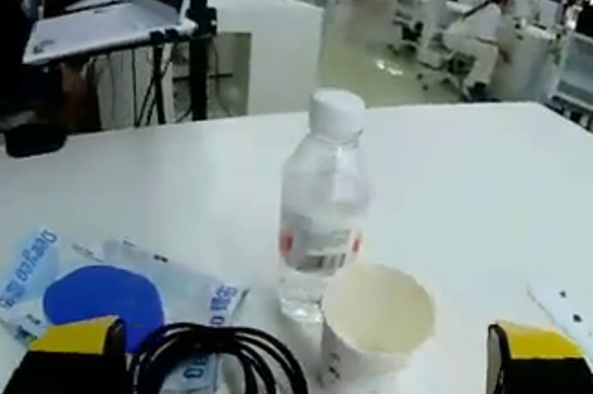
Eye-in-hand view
What's the minimum gripper opening that fits around the bottle, in cm? Roughly is fine. Digits only.
5

Tell me how far into the scene the cup sits, measured from the camera. [cm] Roughly is fine. Digits only.
21

How far back from the lens is the bottle, in cm? Roughly is fine. Digits only.
23

